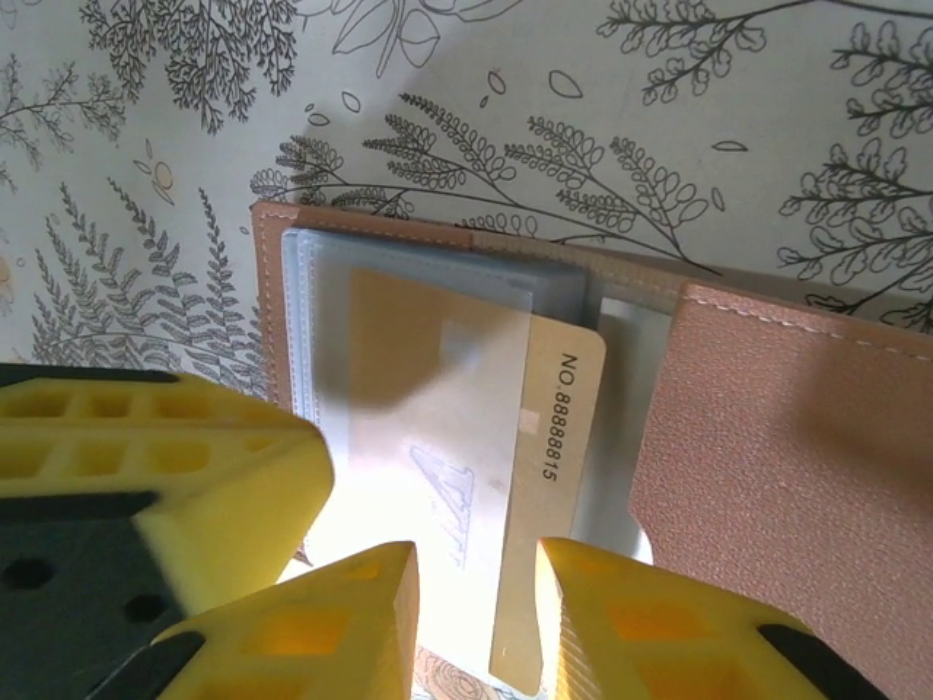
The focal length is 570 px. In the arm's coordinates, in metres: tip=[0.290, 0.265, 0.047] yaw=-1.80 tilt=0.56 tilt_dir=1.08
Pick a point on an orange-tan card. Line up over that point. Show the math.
Orange-tan card: at (551, 438)
Spot straight below the gripper: (523, 515)
Error right in the image ≈ 0.005 m
Error up in the image ≈ 0.018 m
Image right, in the arm's axes = (cos(yaw), sin(yaw)) = (cos(-1.80), sin(-1.80)) = (-0.227, -0.974)
Image up, in the arm's axes = (-sin(yaw), cos(yaw)) = (0.974, -0.227)
Move = error right × image right + error up × image up = 0.005 × (-0.227, -0.974) + 0.018 × (0.974, -0.227) = (0.016, -0.009) m
Goal = tip + move = (0.290, 0.265) + (0.016, -0.009) = (0.306, 0.256) m
Distance to move = √(0.016² + (-0.009)²) = 0.018 m
Lined up before the move (within 0.02 m)? 0.018 < 0.02, so yes
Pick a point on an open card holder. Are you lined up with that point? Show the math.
Open card holder: at (787, 467)
Spot straight below the gripper: (523, 515)
Error right in the image ≈ 0.042 m
Error up in the image ≈ 0.018 m
Image right, in the arm's axes = (cos(yaw), sin(yaw)) = (cos(-1.80), sin(-1.80)) = (-0.227, -0.974)
Image up, in the arm's axes = (-sin(yaw), cos(yaw)) = (0.974, -0.227)
Move = error right × image right + error up × image up = 0.042 × (-0.227, -0.974) + 0.018 × (0.974, -0.227) = (0.008, -0.045) m
Goal = tip + move = (0.290, 0.265) + (0.008, -0.045) = (0.298, 0.220) m
Distance to move = √(0.008² + (-0.045)²) = 0.046 m
Lined up (within 0.02 m)? 0.046 ≥ 0.02, so no
